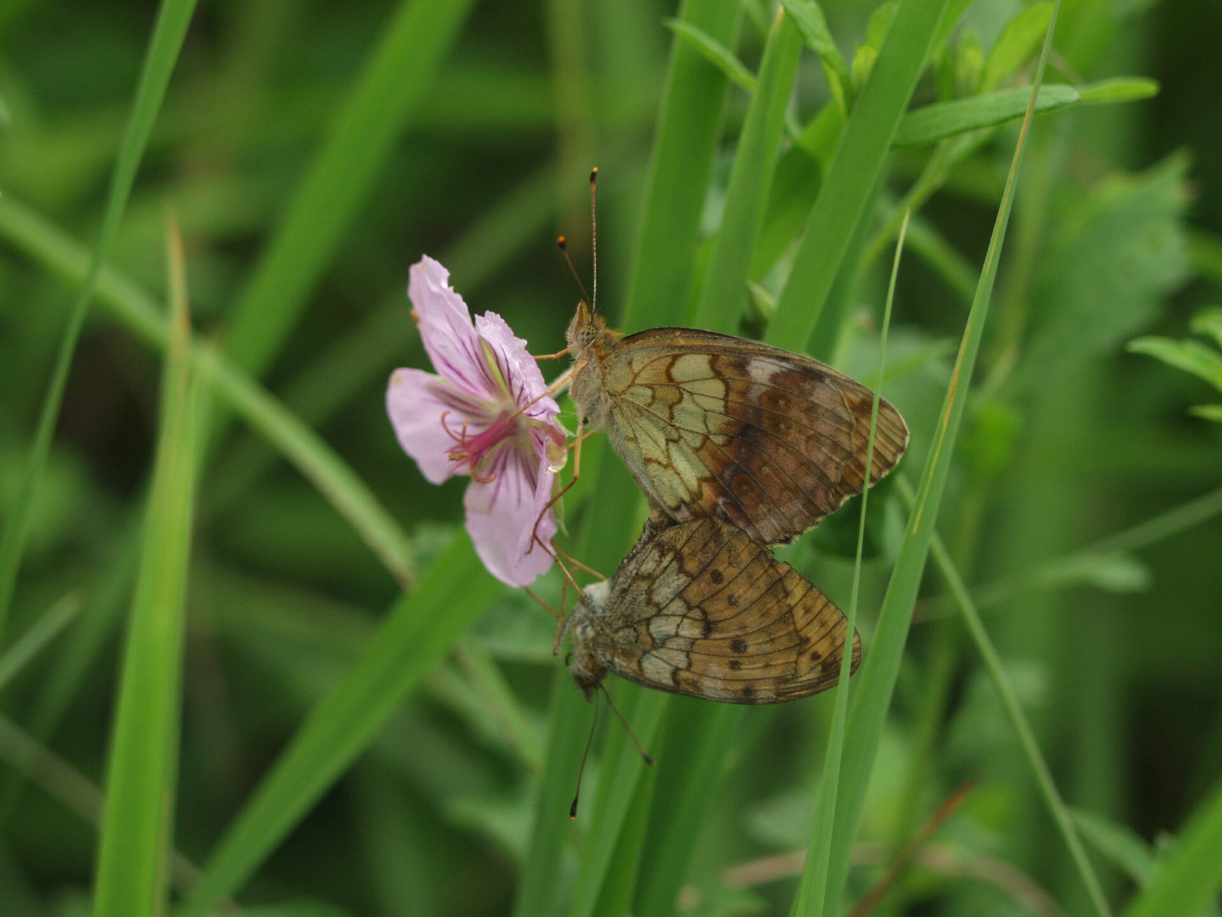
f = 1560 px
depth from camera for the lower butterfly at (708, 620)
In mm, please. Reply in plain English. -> From where the picture was taken, the lower butterfly at (708, 620) is about 154 mm away.
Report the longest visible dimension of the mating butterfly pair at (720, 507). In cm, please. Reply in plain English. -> A ruler laid along the mating butterfly pair at (720, 507) would read about 3.6 cm.
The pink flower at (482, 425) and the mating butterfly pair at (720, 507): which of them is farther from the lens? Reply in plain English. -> As for the pink flower at (482, 425) and the mating butterfly pair at (720, 507), the farther away is the pink flower.
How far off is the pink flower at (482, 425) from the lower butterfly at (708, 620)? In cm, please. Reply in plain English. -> Measured in 3D, the distance from the lower butterfly at (708, 620) to the pink flower at (482, 425) is 4.9 cm.
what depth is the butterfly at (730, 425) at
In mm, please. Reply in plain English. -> Relative to the camera, the butterfly at (730, 425) sits at a depth of 163 mm.
